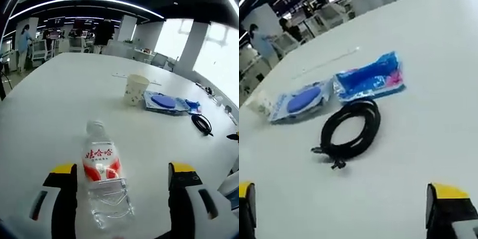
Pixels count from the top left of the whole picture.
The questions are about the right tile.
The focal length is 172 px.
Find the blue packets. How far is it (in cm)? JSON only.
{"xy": [370, 77], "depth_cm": 31.3}
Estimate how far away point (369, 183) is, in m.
0.181
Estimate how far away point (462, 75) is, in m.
0.211
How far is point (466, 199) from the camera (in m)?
0.065
